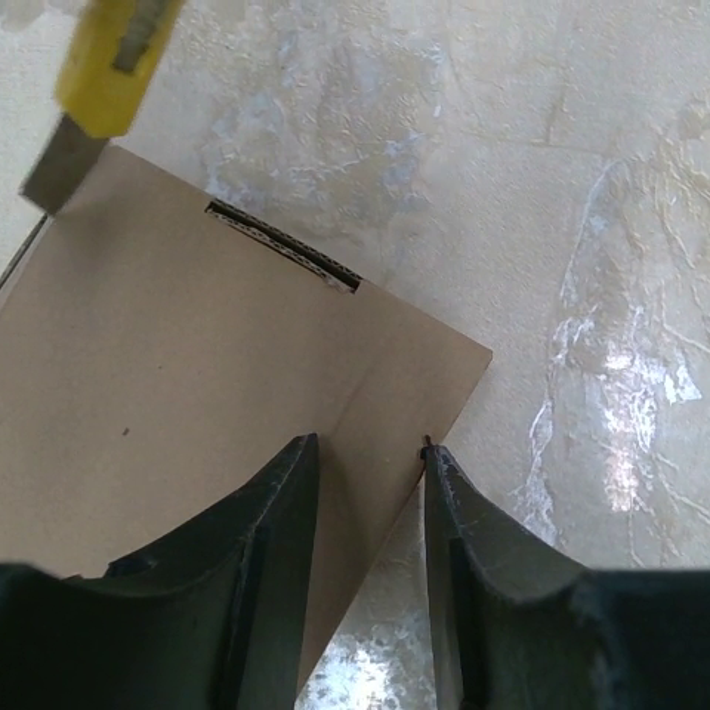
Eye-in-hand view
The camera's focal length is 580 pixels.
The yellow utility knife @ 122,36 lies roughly 11.6 centimeters from the fingertips.
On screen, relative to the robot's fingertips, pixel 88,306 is higher.
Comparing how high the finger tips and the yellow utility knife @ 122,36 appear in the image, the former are lower.
